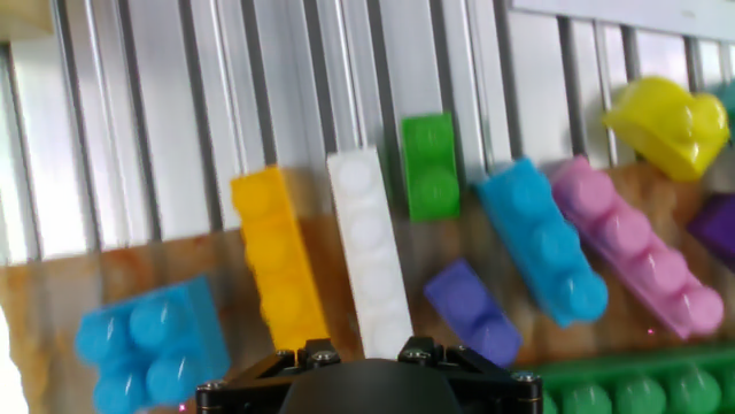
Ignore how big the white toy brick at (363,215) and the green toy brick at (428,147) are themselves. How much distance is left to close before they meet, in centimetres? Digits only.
1.2
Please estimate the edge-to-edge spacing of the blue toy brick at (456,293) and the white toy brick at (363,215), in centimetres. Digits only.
1.2
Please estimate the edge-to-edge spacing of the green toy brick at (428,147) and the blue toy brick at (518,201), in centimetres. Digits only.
1.3
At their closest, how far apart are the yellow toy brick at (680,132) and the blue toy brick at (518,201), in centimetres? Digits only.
6.6
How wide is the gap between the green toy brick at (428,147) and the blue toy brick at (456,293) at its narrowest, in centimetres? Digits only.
2.8
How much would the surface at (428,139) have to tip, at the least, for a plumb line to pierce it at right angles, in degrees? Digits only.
5
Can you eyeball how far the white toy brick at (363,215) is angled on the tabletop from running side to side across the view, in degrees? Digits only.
79
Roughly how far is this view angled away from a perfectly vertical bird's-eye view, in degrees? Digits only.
1
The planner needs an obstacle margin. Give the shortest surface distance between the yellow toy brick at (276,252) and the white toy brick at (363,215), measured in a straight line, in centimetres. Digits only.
2.1
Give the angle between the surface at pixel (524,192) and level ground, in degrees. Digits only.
11
